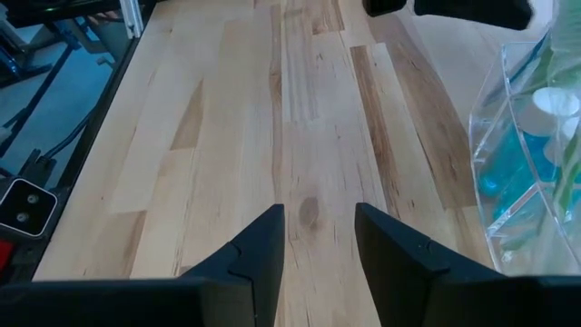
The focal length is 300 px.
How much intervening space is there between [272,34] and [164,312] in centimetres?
41.9

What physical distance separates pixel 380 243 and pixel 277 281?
3.2 cm

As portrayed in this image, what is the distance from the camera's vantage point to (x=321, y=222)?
0.242 metres

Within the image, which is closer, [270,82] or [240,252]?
[240,252]

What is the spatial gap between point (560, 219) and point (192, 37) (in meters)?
0.455

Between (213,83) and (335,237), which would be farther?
(213,83)

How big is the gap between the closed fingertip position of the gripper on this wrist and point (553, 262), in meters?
0.138

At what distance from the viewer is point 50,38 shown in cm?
224.3

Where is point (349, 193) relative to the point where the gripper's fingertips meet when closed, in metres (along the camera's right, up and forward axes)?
(0.035, -0.008, 0.144)

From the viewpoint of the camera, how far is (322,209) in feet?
0.816

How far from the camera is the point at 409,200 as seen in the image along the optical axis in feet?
0.793

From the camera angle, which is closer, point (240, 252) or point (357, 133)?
point (240, 252)

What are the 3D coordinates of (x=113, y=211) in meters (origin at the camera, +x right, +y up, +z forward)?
(-0.175, -0.046, 0.278)

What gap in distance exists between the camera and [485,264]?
0.677ft

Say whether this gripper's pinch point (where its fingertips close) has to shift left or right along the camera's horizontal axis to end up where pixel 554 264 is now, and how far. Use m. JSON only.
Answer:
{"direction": "right", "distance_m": 0.125}

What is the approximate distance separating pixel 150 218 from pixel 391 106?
0.258m

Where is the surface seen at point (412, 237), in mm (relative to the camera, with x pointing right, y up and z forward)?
(30, -19, 76)

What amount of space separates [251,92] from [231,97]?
23mm

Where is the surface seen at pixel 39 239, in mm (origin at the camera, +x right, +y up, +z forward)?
(-231, -68, 261)

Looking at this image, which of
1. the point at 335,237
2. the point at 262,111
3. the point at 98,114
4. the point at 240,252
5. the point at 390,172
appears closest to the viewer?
the point at 240,252

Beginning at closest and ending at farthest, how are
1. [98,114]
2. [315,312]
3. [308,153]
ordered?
[315,312] → [308,153] → [98,114]

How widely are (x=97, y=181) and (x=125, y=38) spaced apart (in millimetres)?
275

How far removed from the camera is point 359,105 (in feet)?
1.011

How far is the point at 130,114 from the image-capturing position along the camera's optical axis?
0.354 metres

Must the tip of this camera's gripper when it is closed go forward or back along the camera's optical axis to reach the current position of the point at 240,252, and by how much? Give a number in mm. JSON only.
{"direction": "back", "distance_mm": 41}

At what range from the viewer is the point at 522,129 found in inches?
6.96

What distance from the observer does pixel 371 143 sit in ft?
0.918
